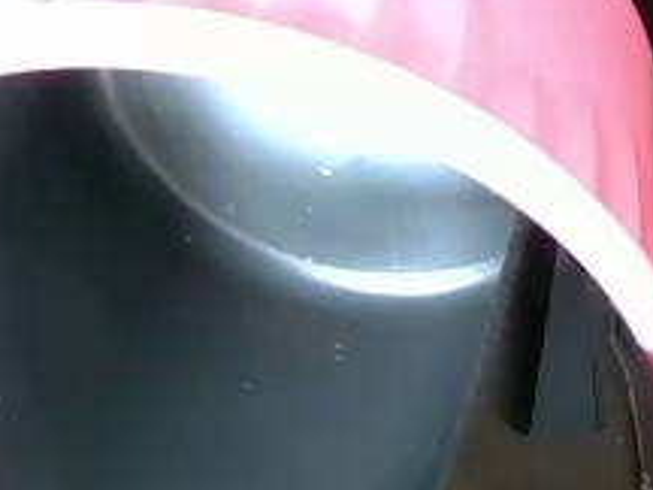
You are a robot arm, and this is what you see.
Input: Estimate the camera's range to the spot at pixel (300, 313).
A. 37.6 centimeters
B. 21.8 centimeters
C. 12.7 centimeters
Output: C. 12.7 centimeters
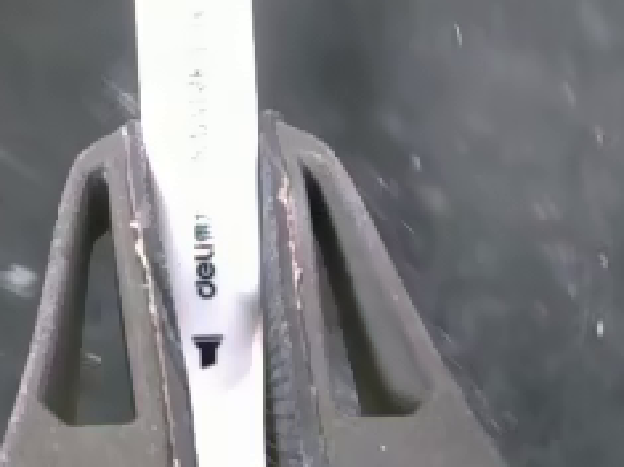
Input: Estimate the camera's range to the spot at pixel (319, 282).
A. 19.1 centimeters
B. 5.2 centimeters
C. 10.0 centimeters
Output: C. 10.0 centimeters
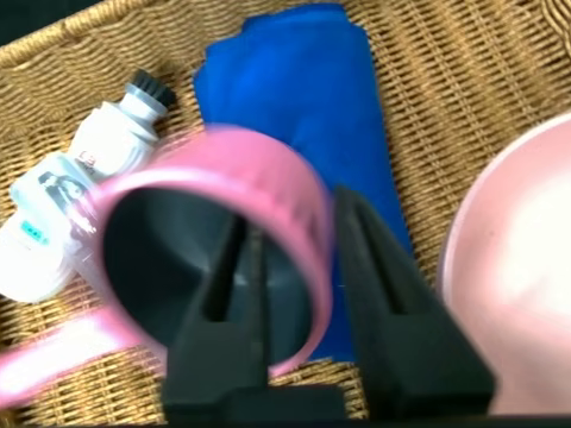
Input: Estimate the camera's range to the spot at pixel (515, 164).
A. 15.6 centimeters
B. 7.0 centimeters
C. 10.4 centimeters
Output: A. 15.6 centimeters
